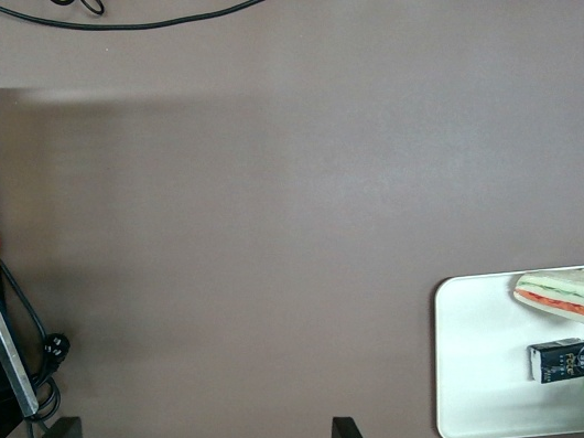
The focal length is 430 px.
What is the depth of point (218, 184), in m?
0.580
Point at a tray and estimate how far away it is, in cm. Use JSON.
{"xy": [489, 397], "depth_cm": 63.4}
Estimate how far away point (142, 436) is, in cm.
63.0
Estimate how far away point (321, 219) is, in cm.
59.1
